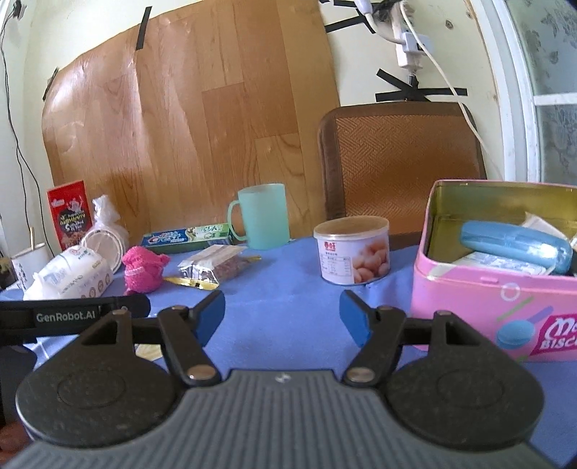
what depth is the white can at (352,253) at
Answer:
25.9 centimetres
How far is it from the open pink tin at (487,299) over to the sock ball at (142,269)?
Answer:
34.9 centimetres
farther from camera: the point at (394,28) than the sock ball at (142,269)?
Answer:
Yes
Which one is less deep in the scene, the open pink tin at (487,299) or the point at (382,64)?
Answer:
The open pink tin at (487,299)
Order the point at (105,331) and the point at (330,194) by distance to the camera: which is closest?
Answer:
The point at (105,331)
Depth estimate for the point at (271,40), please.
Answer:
43.4 centimetres
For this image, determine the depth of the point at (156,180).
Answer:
54.1 centimetres
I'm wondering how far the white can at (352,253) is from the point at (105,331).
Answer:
22.9 centimetres
